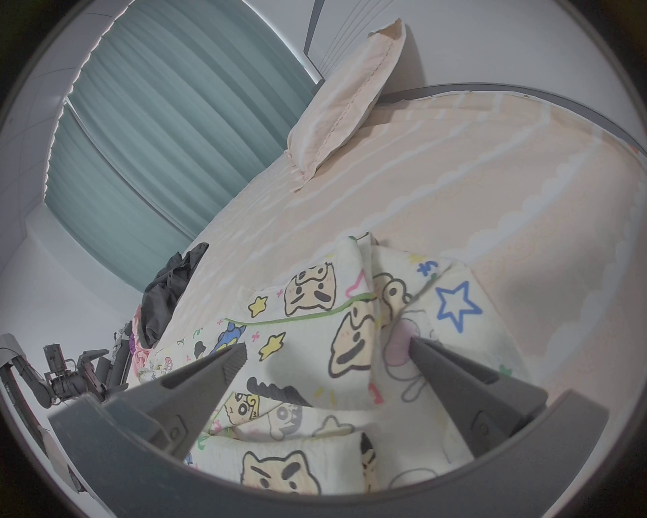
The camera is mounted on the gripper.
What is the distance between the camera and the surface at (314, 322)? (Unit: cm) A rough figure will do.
About 10 cm.
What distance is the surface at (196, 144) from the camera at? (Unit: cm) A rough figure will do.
About 105 cm.
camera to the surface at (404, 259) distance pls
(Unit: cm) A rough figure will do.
About 10 cm.
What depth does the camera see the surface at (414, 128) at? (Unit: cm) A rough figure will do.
About 23 cm.
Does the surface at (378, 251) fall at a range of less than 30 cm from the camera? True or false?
True.
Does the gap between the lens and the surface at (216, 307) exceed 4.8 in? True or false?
True.
